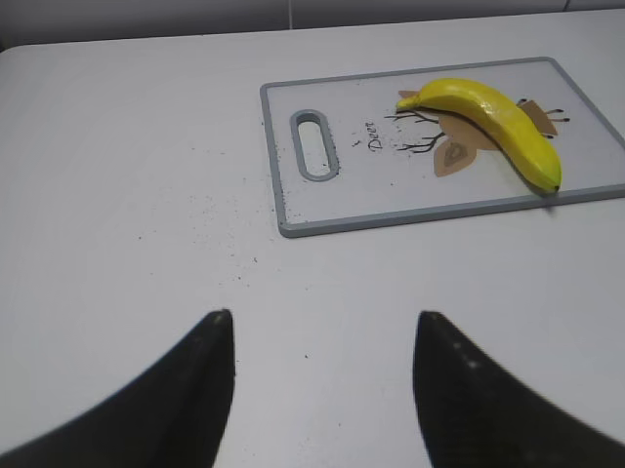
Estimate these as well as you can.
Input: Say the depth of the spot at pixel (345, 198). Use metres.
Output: 0.449
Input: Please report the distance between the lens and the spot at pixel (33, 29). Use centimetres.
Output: 65.1
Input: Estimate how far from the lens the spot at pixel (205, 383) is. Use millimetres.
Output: 94
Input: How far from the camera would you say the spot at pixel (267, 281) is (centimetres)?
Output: 39.6
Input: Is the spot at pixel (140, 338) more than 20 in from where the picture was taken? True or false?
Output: false
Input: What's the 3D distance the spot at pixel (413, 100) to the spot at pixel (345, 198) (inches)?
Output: 6.0
